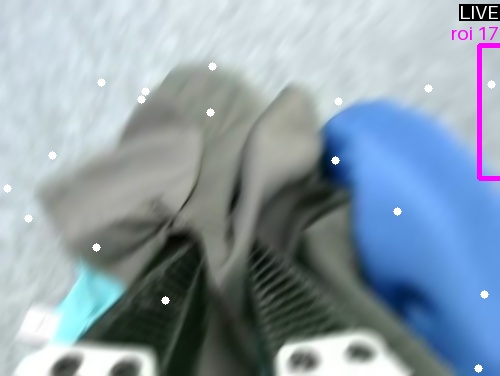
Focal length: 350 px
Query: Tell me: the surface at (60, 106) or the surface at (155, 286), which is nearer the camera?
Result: the surface at (155, 286)
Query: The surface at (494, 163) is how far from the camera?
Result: approx. 23.5 cm
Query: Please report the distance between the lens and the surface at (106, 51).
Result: approx. 24.6 cm
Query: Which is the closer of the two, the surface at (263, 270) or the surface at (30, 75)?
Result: the surface at (263, 270)
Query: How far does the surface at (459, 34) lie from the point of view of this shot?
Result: approx. 25.1 cm
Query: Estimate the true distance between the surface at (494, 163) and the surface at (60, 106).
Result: approx. 29.0 cm
